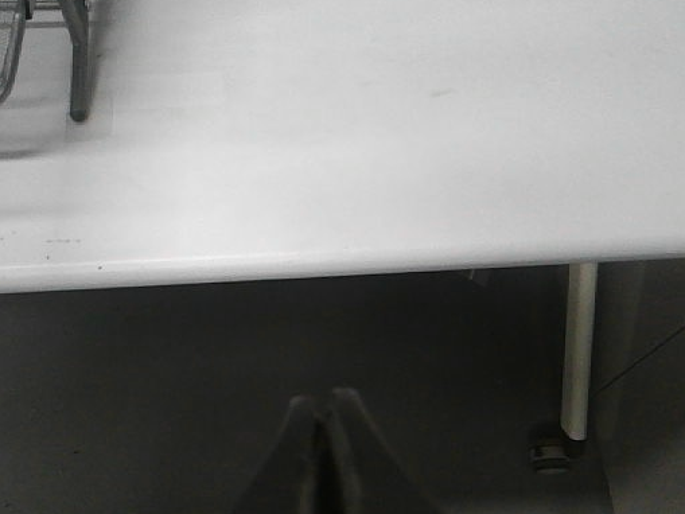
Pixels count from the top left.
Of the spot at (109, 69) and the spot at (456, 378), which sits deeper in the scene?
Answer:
The spot at (456, 378) is further away.
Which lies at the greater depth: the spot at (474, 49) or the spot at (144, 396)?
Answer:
The more distant is the spot at (144, 396).
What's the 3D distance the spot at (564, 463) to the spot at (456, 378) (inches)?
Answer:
It's about 8.2 inches.
